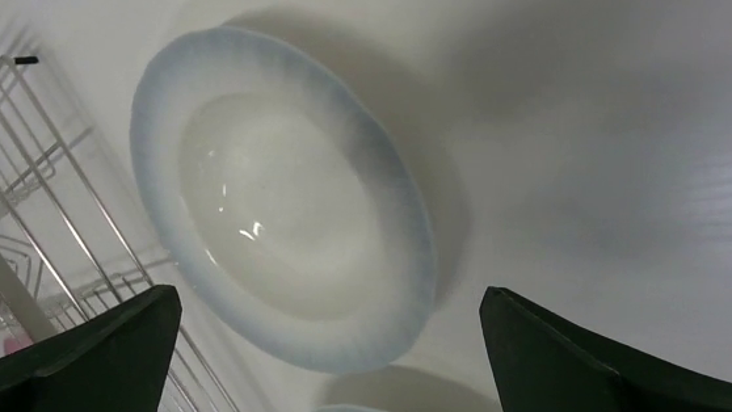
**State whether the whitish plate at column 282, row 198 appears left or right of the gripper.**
Left.

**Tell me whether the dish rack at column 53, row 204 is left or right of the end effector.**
Left.

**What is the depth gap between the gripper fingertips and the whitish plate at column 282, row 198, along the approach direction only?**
0.114 m.

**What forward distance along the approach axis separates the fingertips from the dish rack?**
0.226 m.

